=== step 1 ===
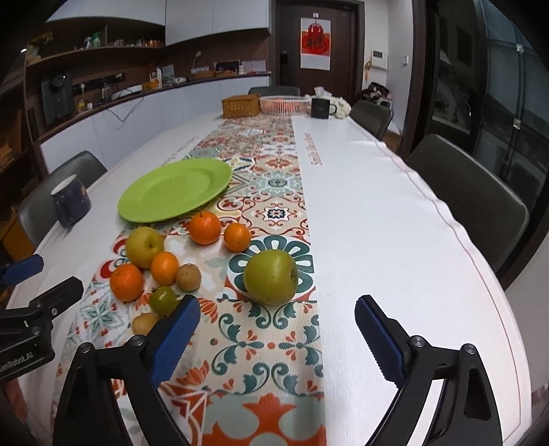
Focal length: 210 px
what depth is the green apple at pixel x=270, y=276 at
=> It's 16.7 cm away.
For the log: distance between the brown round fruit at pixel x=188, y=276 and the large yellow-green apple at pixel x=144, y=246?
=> Close to 6.5 cm.
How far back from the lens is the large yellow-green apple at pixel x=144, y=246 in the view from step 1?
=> 19.8 cm or so.
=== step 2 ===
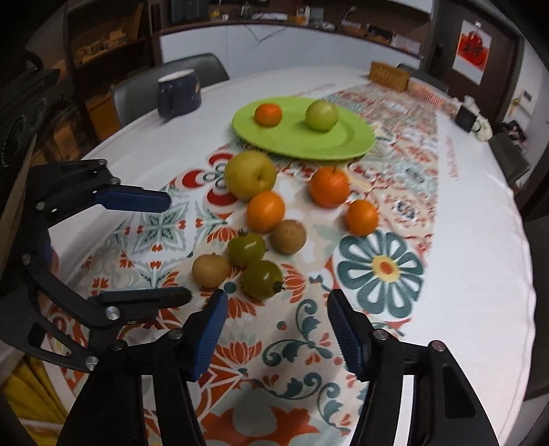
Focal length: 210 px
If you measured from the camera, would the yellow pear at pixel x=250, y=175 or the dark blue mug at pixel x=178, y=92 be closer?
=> Pretty sure it's the yellow pear.
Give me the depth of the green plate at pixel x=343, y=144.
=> About 27.1 cm from the camera.
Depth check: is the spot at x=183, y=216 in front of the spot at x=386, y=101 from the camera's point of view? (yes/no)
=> yes
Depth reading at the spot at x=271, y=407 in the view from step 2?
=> Estimated at 10.9 cm.
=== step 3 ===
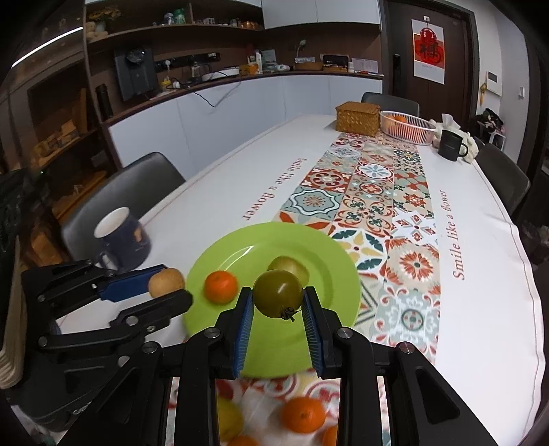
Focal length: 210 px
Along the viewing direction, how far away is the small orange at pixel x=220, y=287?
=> Roughly 23.4 cm from the viewpoint.
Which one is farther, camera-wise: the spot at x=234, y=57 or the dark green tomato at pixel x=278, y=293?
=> The spot at x=234, y=57 sits farther back.
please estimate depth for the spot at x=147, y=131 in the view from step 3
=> It's about 75.9 cm away.
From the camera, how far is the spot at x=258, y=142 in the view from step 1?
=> Its depth is about 55.1 cm.
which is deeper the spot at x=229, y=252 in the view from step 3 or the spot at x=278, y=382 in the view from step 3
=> That would be the spot at x=229, y=252 in the view from step 3.
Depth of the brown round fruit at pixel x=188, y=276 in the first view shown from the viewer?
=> The depth is 19.0 cm.
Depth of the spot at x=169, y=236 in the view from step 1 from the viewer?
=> Approximately 26.5 cm.
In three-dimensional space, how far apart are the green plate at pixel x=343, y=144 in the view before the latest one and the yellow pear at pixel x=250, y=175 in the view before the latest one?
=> ~16.8 cm
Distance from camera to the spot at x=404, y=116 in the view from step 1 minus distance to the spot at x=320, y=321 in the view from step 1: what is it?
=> 127.0 cm farther.
